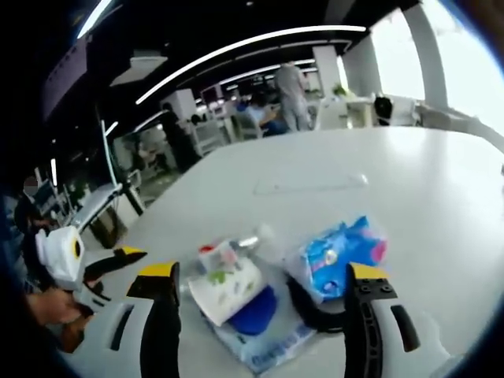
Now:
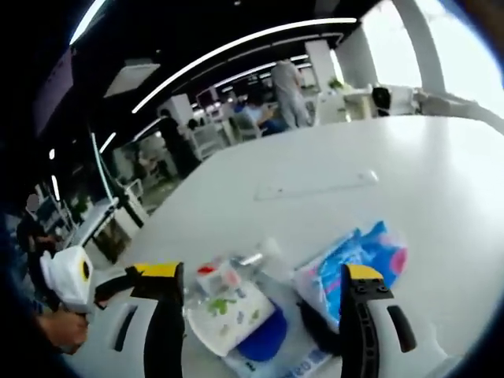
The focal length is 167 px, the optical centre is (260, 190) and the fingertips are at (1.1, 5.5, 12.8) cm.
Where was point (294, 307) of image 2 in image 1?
[284, 286]
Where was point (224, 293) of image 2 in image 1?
[222, 267]
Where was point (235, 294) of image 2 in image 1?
[233, 267]
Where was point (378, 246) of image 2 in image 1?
[360, 237]
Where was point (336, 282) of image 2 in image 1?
[321, 262]
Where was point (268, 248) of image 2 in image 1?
[263, 233]
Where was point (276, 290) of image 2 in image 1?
[269, 270]
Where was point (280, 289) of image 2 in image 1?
[272, 270]
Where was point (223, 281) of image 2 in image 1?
[222, 258]
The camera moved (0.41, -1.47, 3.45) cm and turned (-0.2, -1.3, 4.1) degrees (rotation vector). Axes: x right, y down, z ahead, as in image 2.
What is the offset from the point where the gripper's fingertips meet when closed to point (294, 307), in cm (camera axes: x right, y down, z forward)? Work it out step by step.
Same point in image 1: (284, 286)
Lens distortion: too large to triangulate
Depth by eye ≈ 16.5 cm
Right of the camera ≈ 4.2 cm
Down from the camera ≈ 14.3 cm
Offset = (right, down, depth) − fingertips = (4.2, 14.3, 16.5) − (1.1, 5.5, 12.8) = (3.1, 8.8, 3.7) cm
Between the fingers? no
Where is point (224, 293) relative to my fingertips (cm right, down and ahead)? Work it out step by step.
Same point in image 1: (222, 267)
Lens distortion: too large to triangulate
Depth by eye ≈ 15.3 cm
Right of the camera ≈ -4.0 cm
Down from the camera ≈ 11.1 cm
Offset = (right, down, depth) − fingertips = (-4.0, 11.1, 15.3) − (1.1, 5.5, 12.8) = (-5.1, 5.6, 2.5) cm
Between the fingers? no
